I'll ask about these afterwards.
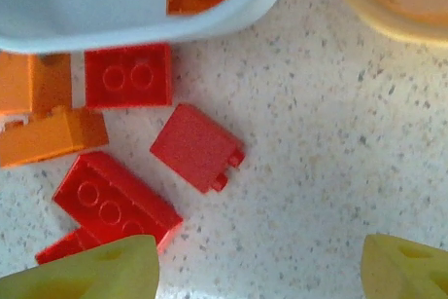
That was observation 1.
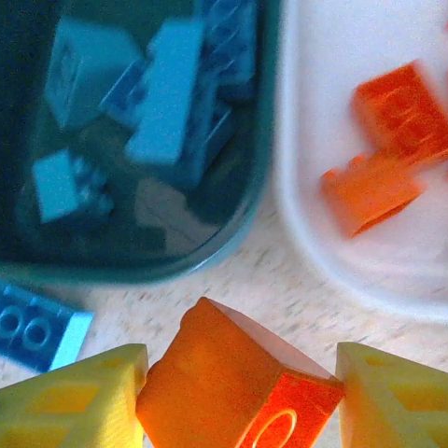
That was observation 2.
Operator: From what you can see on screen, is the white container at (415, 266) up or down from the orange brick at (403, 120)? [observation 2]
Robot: down
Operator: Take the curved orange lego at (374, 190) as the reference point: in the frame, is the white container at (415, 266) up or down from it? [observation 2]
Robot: down
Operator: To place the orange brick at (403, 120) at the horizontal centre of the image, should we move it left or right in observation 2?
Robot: left
